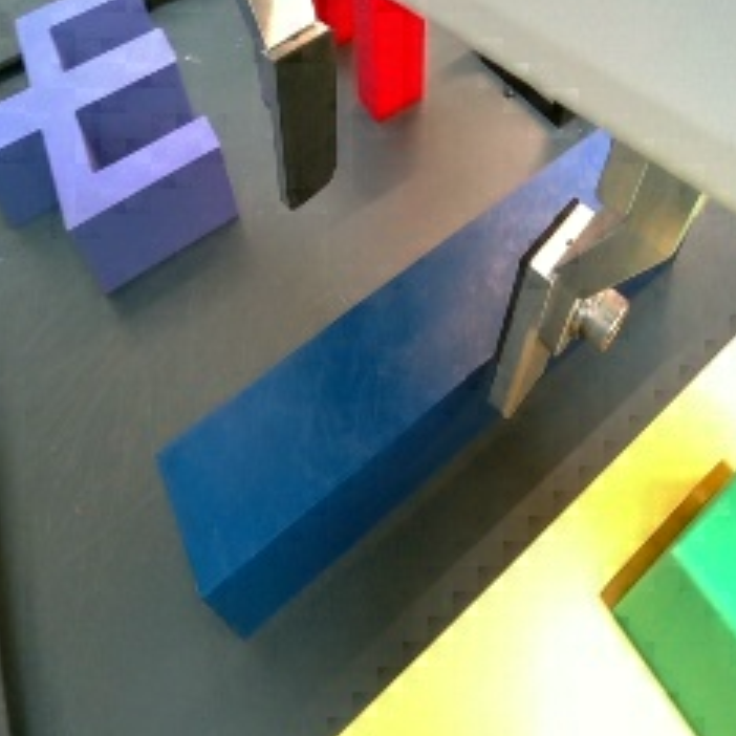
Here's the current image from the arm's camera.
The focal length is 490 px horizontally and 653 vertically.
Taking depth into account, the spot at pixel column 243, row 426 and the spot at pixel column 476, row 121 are 179 mm apart.
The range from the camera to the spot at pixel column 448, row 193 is 230 mm.
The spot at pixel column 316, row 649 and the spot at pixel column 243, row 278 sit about 122 mm from each other.
